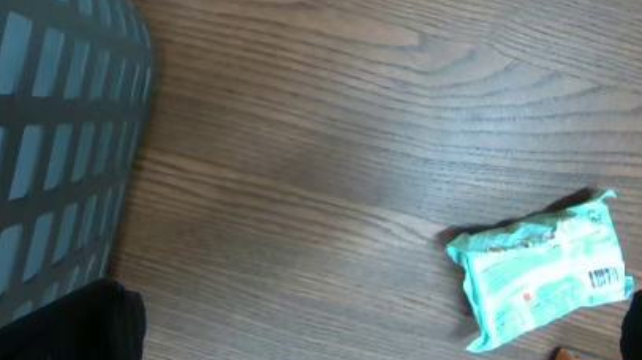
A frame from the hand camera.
To bring the tool in line with the barcode at x=604, y=277, nudge it right.
To bring the tool in line with the teal packet at x=541, y=264, nudge it right.
The gripper's remaining advance to be level with the teal packet at x=541, y=264 is 19.0 cm.
In this image, the depth of the barcode at x=604, y=277 is roughly 34.3 cm.
